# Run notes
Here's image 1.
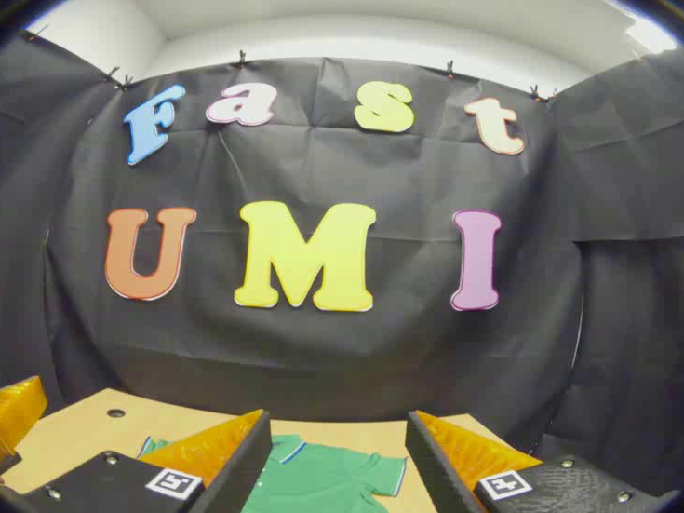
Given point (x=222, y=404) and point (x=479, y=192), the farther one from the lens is point (x=479, y=192).
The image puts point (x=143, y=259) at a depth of 72.0 cm.
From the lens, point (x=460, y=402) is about 73.2 cm away.
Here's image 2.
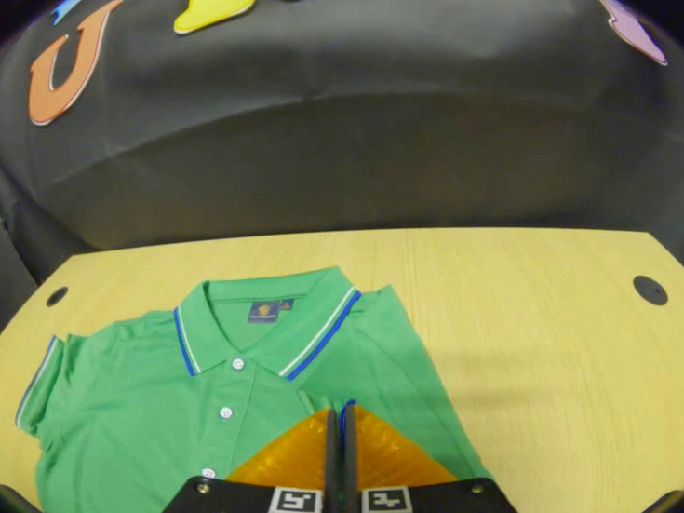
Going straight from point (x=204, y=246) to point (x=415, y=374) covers 33.0 cm.
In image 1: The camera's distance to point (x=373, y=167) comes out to 85.6 cm.
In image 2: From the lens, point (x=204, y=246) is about 38.3 cm away.
